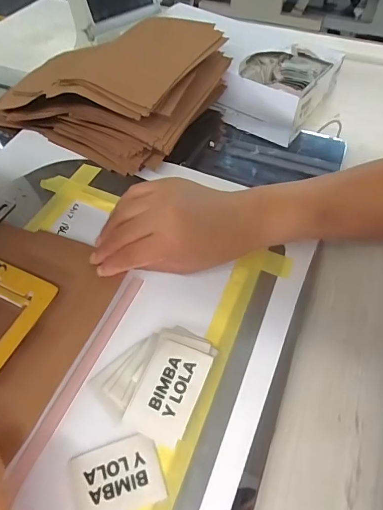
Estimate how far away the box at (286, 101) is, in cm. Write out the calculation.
Opposite edges: (294, 45), (259, 138)
Actual size ~ 14.4 cm
Apparent size = sqrt((294 - 259)**2 + (138 - 45)**2) = 99 px
Focal length ~ 390 px
Depth = focal length * actual size / apparent size = 390 * 14.4 / 99 = 56.7 cm
